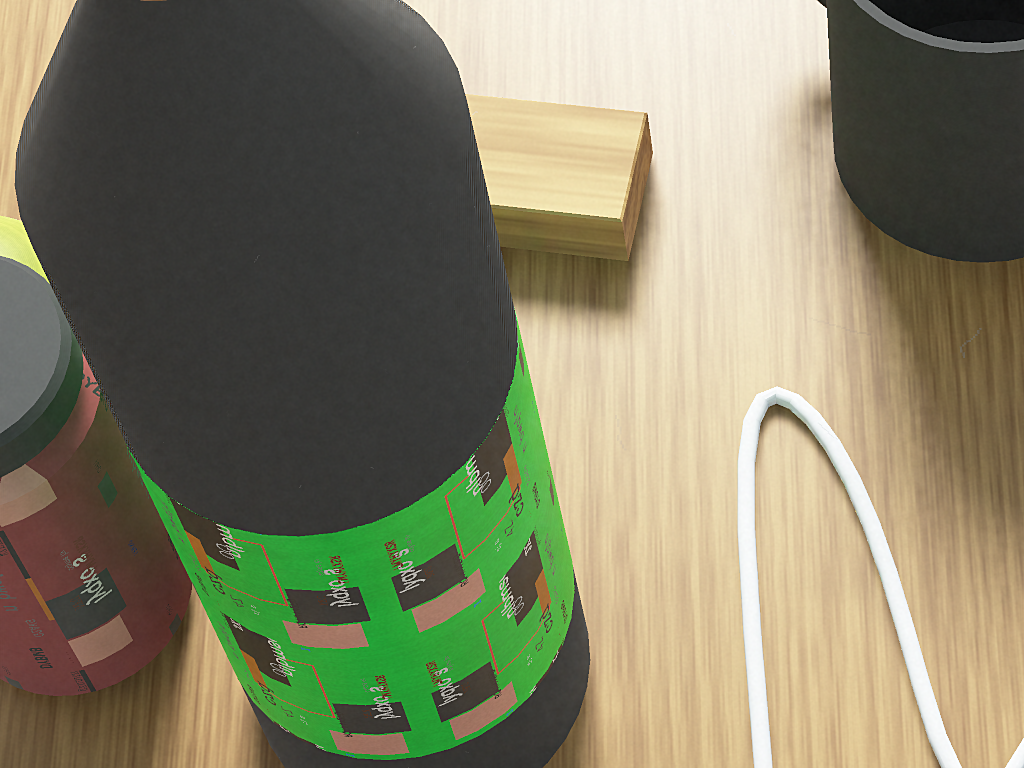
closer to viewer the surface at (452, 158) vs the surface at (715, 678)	The surface at (452, 158).
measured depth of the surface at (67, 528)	69.0 cm.
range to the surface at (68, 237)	53.7 cm.
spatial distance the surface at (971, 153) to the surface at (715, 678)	15.0 cm.
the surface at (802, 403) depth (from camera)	77.4 cm.
